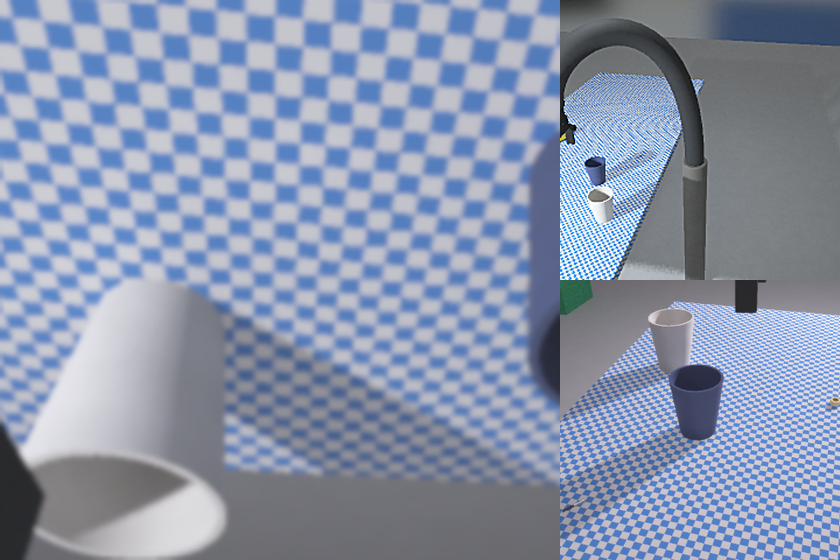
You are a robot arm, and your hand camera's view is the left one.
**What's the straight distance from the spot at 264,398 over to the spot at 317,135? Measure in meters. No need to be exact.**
about 0.14 m

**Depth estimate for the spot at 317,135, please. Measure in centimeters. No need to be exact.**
about 26 cm

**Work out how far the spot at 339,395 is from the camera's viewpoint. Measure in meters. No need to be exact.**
about 0.35 m

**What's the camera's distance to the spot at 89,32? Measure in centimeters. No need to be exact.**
about 25 cm

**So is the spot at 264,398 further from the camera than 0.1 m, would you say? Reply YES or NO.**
YES

